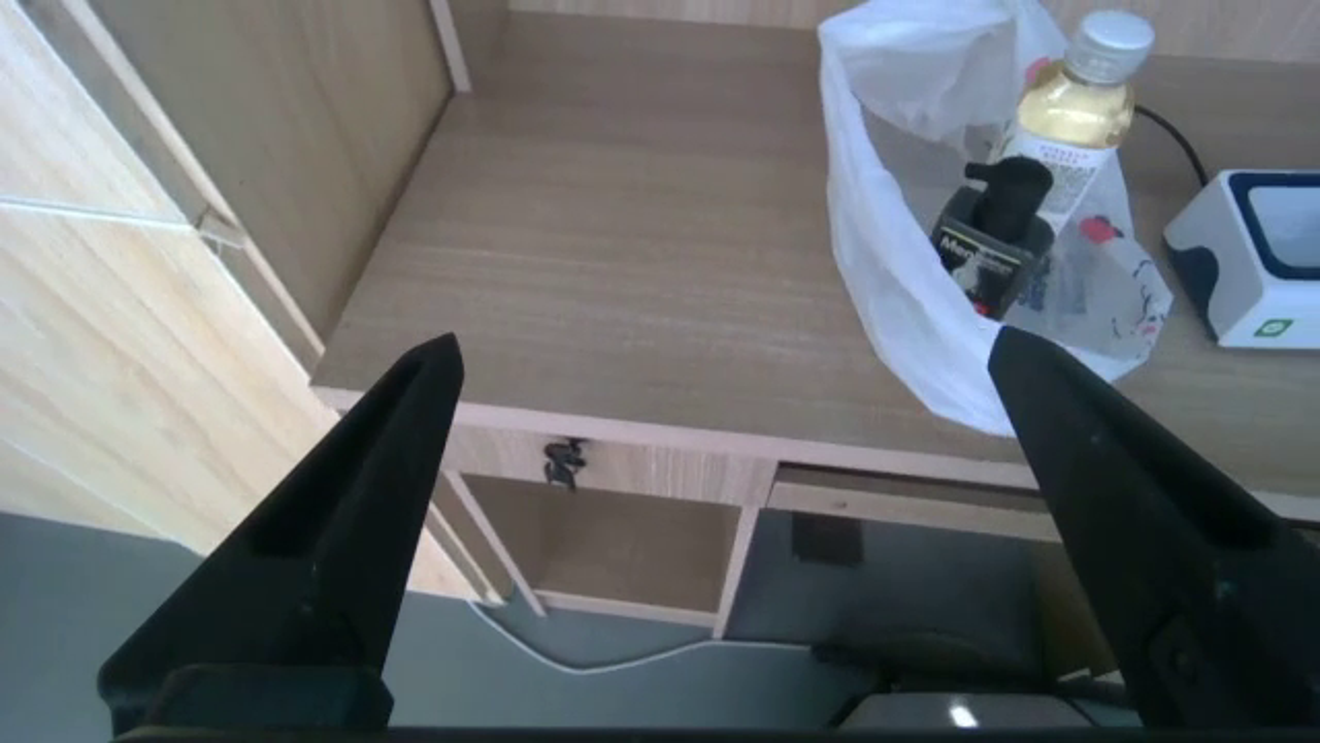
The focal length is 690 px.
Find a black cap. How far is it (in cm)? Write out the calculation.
Location: (1019, 182)
Endpoints: (1007, 157), (1017, 241)
Span in pixels = √((1017 − 1007)² + (241 − 157)²) = 85 px
Physical span ≈ 4.8 cm
Depth = focal length × physical span ÷ span in pixels = 690 × 4.8 ÷ 85 = 39.0 cm
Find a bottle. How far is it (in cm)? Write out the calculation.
Location: (1069, 124)
Endpoints: (1035, 81), (1121, 141)
Span in pixels = √((1121 − 1035)² + (141 − 81)²) = 105 px
Physical span ≈ 6.0 cm
Depth = focal length × physical span ÷ span in pixels = 690 × 6.0 ÷ 105 = 39.4 cm
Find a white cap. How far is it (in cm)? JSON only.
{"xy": [1116, 34], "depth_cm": 36.5}
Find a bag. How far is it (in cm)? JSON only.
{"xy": [929, 62], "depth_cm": 53.0}
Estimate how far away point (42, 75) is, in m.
0.303
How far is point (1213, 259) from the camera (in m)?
0.477
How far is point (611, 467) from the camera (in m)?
0.528
